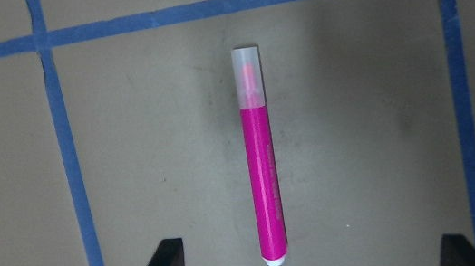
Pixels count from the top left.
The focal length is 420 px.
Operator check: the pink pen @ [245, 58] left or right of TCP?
left
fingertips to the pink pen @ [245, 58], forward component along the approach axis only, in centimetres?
8.9
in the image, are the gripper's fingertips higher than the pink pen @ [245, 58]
no
